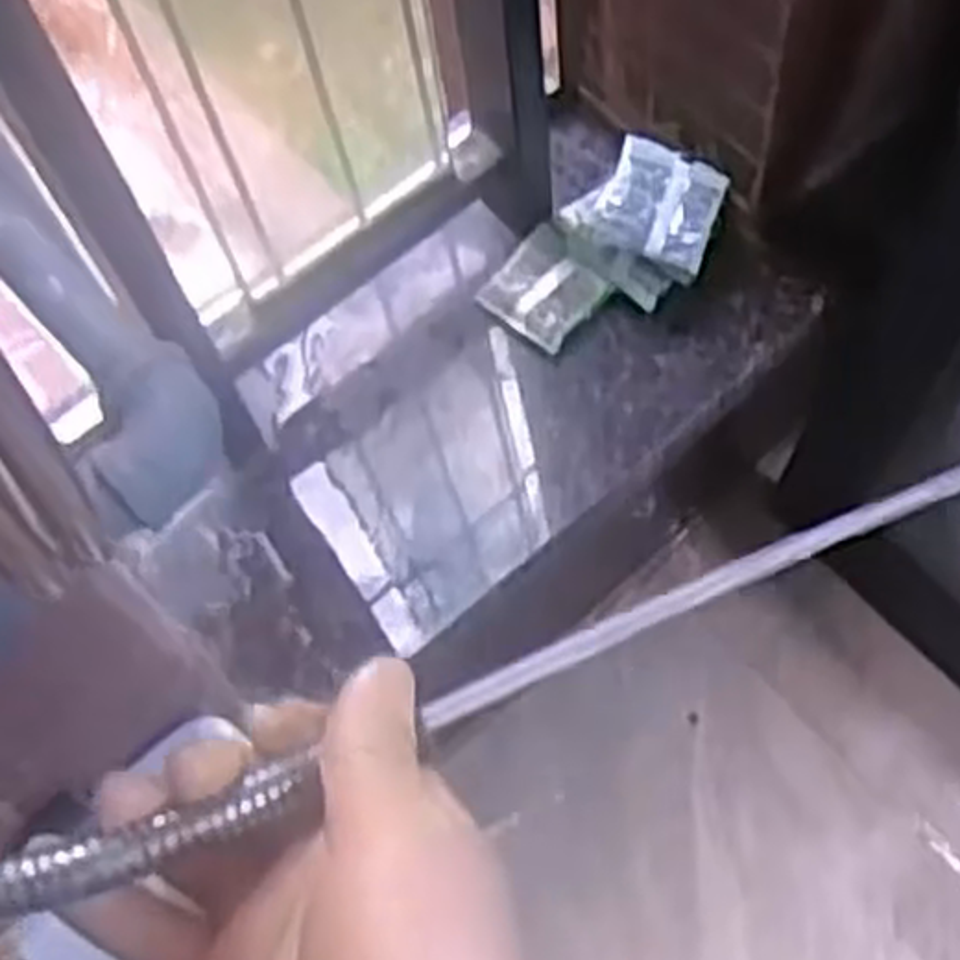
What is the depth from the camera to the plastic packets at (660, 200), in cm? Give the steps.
Opposite edges: (598, 192), (709, 246)
Physical size across the line of sight ≈ 7.7 cm
Size in pixels = √((709 - 598)² + (246 - 192)²) = 123 px
Focal length ≈ 1400 px
Depth = focal length · physical size / size in pixels = 1400 · 7.7 / 123 = 87.6 cm
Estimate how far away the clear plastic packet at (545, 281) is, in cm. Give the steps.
Opposite edges: (566, 236), (492, 317)
Physical size across the line of sight ≈ 7.1 cm
Size in pixels = √((566 - 492)² + (317 - 236)²) = 110 px
Depth = focal length · physical size / size in pixels = 1400 · 7.1 / 110 = 90.4 cm
